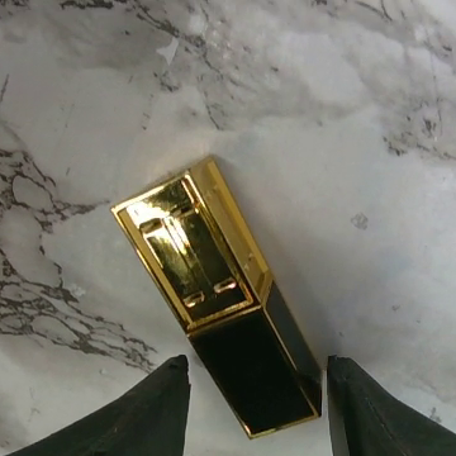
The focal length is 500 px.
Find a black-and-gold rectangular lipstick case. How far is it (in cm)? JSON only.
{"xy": [184, 226], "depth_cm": 12.7}
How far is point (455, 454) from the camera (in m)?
0.075
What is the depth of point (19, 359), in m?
0.167
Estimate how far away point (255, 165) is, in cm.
13.3
